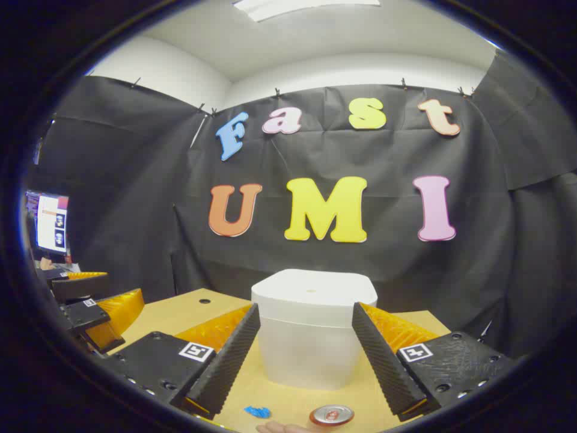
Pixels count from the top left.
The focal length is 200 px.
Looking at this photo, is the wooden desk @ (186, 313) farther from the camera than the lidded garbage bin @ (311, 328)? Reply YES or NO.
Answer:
YES
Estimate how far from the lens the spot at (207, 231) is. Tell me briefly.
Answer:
About 95.0 cm.
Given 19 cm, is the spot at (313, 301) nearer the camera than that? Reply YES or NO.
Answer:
NO
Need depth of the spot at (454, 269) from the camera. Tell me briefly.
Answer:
That's 53.4 cm.
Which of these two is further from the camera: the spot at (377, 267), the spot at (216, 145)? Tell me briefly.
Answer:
The spot at (216, 145) is the more distant one.
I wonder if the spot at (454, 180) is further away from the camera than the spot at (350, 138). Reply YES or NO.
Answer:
NO
